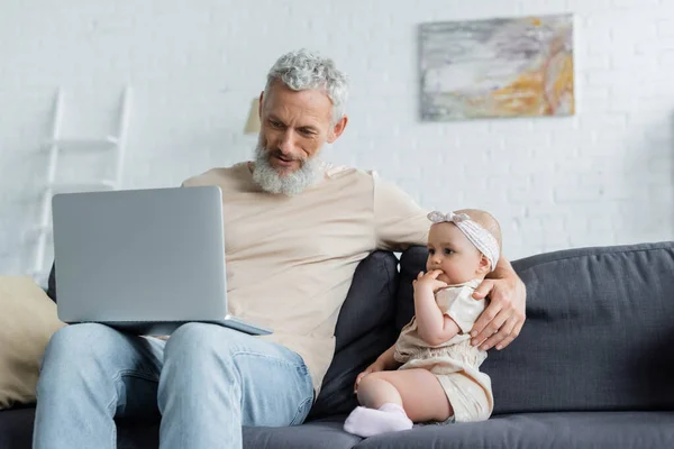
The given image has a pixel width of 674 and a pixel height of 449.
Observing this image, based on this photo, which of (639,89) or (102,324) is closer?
(102,324)

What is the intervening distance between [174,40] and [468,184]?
1.81 m

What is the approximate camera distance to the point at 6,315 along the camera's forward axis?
2.12 meters

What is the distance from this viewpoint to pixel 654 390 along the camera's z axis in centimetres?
201

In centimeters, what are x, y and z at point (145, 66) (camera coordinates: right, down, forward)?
(-107, -88, 493)

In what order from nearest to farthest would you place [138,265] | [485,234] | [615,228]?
1. [138,265]
2. [485,234]
3. [615,228]

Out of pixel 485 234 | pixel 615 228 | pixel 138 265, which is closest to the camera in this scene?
pixel 138 265

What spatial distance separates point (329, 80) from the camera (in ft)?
7.64

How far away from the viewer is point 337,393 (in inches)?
85.0

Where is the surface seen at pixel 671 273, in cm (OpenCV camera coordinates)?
(79, 12, 210)

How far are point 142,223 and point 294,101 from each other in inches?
29.2

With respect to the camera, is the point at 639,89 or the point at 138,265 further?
the point at 639,89

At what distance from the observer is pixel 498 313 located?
1.98 metres

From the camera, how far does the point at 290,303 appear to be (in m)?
2.14

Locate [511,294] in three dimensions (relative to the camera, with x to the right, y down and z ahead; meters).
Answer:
(0.39, 0.16, 1.99)

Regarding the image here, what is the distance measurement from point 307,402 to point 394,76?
9.82 ft

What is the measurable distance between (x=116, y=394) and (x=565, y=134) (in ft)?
11.0

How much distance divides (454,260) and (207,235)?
0.66m

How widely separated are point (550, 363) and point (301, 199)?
740 millimetres

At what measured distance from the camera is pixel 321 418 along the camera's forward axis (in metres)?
2.15

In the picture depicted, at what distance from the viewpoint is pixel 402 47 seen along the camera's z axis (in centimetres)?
473

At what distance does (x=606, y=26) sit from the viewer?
4.58m
